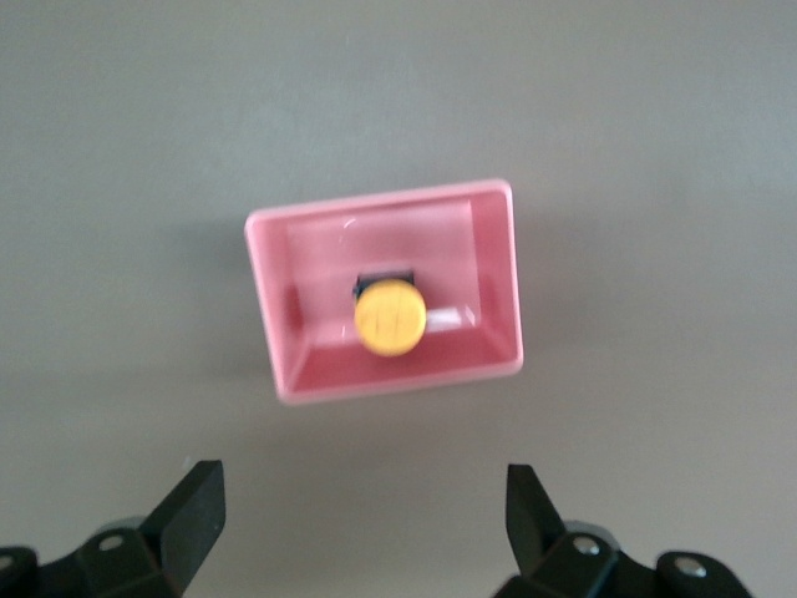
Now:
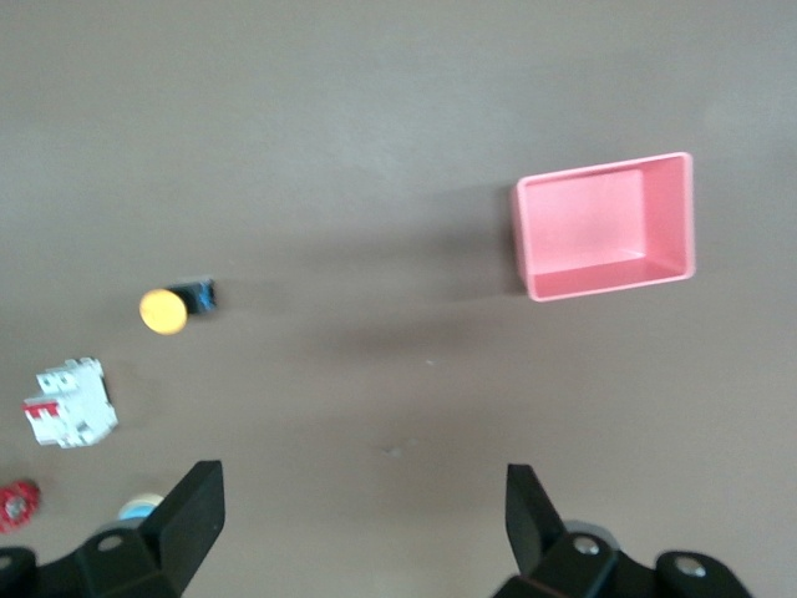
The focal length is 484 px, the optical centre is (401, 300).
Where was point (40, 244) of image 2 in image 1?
out of view
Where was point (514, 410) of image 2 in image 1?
[309, 528]
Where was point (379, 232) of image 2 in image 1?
[88, 281]
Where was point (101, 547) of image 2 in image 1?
on the gripper
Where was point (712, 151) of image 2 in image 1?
[571, 179]
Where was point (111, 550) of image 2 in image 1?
on the gripper
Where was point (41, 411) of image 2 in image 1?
out of view
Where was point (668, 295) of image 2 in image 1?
[515, 375]
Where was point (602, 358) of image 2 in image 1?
[427, 458]
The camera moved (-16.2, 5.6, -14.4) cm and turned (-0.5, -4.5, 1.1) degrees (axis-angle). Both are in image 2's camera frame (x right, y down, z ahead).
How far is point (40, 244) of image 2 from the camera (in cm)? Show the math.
In image 1: out of view, so can't triangulate
Depth by eye ~ 48.0 cm
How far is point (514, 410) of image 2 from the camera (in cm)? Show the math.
In image 1: (309, 528)
Lens distortion: small
With the camera's turn undone = (309, 528) rotated by (0.5, 4.5, -1.1) degrees = (352, 522)
Shift in x = 352 - 514 = -162 px
Pixels from centre = 352 - 401 = -49 px
Depth = (focal length * move right - pixels from centre * move ahead) / shift = (484 * (-16.2) - (-49) * (-14.4)) / (-162) = (-7840.8 - 705.6) / (-162) = -8546.4 / (-162) = 52.8 cm
